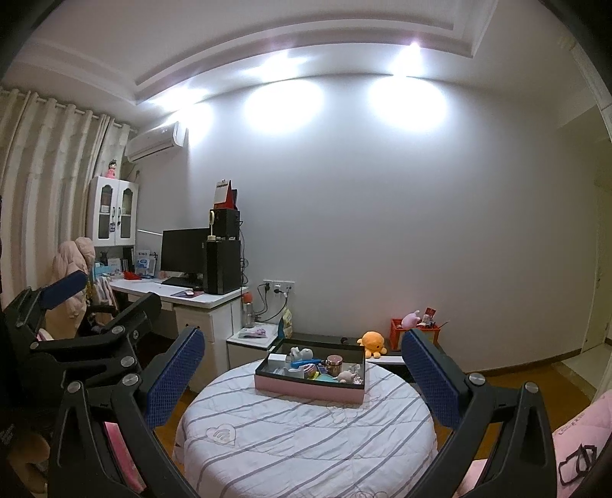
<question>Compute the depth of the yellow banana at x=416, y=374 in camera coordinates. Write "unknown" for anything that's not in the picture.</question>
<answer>unknown</answer>
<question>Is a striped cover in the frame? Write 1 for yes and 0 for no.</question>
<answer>1</answer>
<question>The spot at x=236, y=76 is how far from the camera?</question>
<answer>1.5 m</answer>
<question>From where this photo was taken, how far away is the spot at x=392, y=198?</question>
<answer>1.5 m</answer>
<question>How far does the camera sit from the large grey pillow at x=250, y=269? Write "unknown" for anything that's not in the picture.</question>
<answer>unknown</answer>
